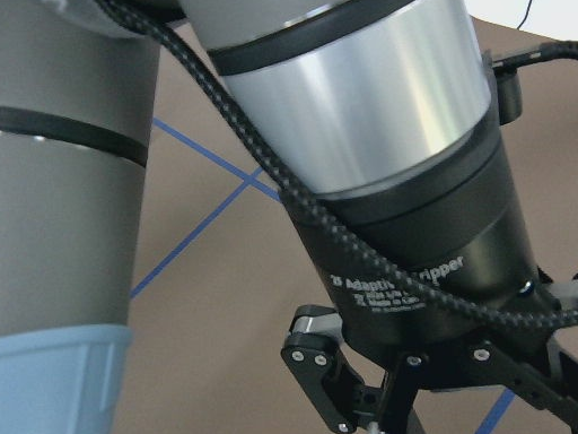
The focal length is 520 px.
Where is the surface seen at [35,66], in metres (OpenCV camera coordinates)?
(-0.069, -0.041, 0.146)

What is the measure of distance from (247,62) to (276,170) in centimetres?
3.0

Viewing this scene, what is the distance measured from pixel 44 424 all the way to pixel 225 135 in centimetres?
64.7

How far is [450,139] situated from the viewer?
0.446ft

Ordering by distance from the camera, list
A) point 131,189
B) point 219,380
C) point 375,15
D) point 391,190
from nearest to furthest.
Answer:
1. point 375,15
2. point 391,190
3. point 131,189
4. point 219,380

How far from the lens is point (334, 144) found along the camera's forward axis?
0.443ft

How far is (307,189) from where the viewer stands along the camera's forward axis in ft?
0.48

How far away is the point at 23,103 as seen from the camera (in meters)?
0.14

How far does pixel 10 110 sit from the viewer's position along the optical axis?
14.4cm

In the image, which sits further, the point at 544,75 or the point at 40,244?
the point at 544,75

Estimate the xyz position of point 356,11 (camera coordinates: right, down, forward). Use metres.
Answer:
(0.015, -0.047, 0.119)

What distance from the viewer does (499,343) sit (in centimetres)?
17.1

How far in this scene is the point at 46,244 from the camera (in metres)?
0.14

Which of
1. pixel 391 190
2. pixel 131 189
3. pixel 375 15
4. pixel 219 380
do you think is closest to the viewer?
pixel 375 15

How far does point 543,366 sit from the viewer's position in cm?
17.9

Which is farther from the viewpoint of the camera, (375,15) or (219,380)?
(219,380)

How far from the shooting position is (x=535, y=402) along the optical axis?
0.604 ft

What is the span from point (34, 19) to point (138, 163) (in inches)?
1.91

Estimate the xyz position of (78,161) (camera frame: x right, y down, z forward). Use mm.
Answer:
(-59, -16, 151)

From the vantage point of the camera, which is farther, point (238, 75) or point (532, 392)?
point (532, 392)

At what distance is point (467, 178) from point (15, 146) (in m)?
0.12

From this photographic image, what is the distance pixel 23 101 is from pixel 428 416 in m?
0.43

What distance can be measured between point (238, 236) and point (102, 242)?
0.49 meters
